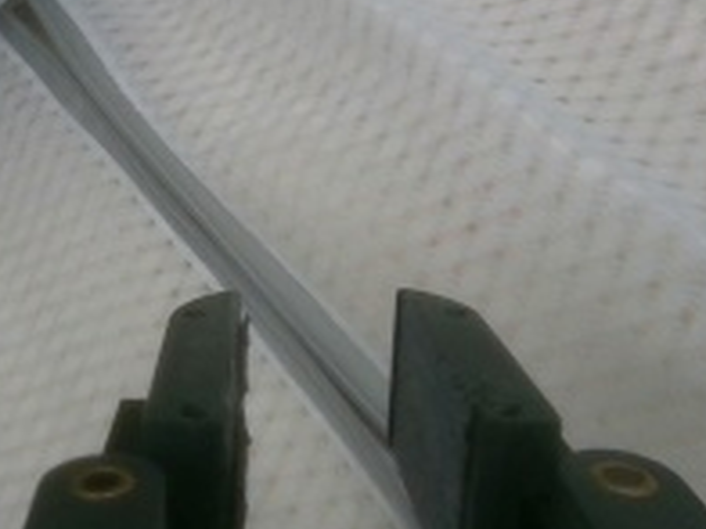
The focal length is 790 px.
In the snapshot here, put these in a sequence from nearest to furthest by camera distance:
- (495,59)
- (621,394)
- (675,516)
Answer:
1. (675,516)
2. (621,394)
3. (495,59)

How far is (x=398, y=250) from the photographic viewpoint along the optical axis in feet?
0.570

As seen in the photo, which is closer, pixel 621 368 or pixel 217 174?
pixel 621 368

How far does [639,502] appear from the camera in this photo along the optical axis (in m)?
0.066

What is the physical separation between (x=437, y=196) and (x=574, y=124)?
0.105 ft

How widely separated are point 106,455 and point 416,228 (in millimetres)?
113

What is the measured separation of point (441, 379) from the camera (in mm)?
83

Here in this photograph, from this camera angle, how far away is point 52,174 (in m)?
0.194

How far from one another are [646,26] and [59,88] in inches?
5.62

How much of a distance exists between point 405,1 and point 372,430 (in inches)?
4.03

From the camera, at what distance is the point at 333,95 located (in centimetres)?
18.9

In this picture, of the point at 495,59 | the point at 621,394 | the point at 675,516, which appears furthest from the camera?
the point at 495,59

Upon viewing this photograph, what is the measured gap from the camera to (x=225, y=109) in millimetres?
194

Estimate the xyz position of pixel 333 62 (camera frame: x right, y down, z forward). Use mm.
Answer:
(-5, -48, 192)

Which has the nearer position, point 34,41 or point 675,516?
point 675,516

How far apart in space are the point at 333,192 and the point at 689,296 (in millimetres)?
76

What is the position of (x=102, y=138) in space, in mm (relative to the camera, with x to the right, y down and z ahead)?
(-64, -33, 196)

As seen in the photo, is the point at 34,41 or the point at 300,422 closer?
the point at 300,422

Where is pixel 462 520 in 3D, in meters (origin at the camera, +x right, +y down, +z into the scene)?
(0.010, 0.024, 0.075)

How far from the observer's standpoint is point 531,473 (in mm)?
73

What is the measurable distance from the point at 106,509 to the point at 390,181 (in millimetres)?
126

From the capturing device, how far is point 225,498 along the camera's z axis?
2.94 inches

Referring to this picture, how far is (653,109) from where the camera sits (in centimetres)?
17.3
